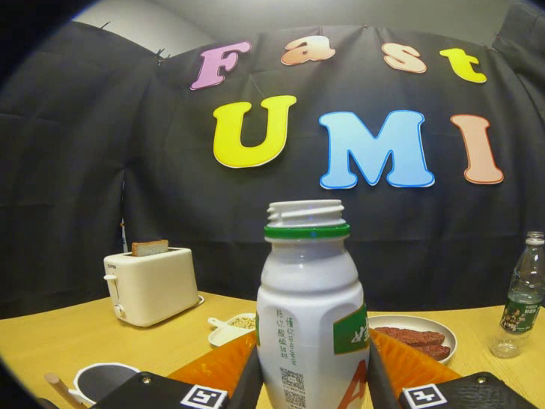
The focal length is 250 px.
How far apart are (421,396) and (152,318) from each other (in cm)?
48.1

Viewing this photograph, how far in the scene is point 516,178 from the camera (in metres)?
0.430

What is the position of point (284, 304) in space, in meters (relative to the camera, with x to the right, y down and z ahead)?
(0.003, 0.043, 0.086)

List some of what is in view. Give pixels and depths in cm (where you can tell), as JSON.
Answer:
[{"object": "wooden table", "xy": [57, 337]}, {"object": "white juice bottle", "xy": [311, 314], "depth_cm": 8.1}, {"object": "white cup", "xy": [102, 381]}, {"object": "small white dish", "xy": [230, 328], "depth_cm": 36.5}, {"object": "clear water bottle", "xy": [521, 296]}, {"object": "white toaster", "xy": [150, 285], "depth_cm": 40.4}]

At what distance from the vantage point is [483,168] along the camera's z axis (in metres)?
0.473

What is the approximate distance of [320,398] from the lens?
0.247 feet

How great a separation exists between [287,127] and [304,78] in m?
0.212

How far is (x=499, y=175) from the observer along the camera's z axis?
0.452 metres

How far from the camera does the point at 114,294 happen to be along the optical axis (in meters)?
0.383

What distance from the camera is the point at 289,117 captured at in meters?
0.669

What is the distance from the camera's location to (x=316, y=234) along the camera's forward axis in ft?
0.293

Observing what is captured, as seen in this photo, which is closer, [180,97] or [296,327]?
[296,327]

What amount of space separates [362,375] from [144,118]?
1138 mm

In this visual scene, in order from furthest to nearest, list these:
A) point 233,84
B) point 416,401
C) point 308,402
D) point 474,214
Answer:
1. point 233,84
2. point 474,214
3. point 308,402
4. point 416,401

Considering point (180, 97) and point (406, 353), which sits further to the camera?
point (180, 97)

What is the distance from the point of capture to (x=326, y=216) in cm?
9.4

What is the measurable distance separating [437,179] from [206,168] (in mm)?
658

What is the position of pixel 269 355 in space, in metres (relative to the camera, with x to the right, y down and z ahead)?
(-0.005, 0.076, 0.089)
